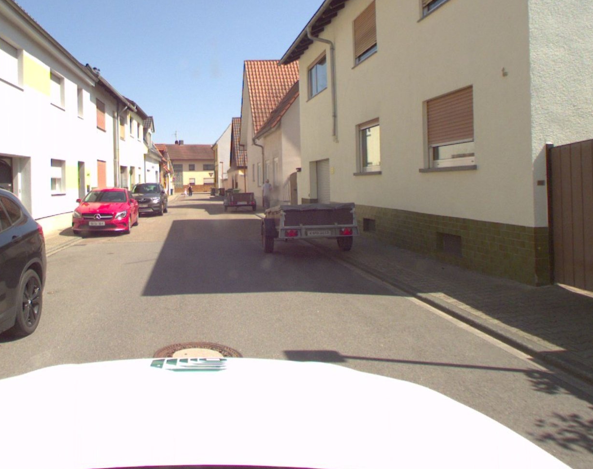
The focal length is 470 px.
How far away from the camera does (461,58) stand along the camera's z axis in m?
8.17

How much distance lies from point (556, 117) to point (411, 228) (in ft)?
12.4

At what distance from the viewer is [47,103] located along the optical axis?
514 inches

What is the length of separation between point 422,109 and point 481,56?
194cm

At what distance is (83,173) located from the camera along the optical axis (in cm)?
1742

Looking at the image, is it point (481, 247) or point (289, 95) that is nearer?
point (481, 247)

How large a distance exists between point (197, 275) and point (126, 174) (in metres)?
22.3

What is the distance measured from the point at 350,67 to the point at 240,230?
18.9 ft

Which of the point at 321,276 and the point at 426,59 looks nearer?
the point at 321,276

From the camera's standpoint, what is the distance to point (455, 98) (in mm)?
8568

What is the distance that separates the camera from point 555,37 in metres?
6.84

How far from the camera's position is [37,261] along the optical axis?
4.69 meters

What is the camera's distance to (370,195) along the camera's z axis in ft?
40.2

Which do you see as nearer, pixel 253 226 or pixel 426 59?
pixel 426 59

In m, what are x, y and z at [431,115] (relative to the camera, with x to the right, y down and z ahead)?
(2.37, -2.20, 9.37)

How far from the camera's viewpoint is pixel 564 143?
6.81 metres

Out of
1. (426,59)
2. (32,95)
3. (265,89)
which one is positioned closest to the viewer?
(426,59)

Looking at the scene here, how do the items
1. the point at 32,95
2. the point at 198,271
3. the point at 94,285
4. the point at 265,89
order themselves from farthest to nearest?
the point at 265,89
the point at 32,95
the point at 198,271
the point at 94,285

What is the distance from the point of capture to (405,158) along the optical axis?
34.0 feet

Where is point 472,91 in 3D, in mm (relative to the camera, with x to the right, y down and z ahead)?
(2604, -2223, 7971)

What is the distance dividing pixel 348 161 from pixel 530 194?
6.98 meters

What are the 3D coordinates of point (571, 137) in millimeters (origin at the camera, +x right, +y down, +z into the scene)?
(3411, -1289, 7026)

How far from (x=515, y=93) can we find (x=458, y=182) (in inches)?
71.9
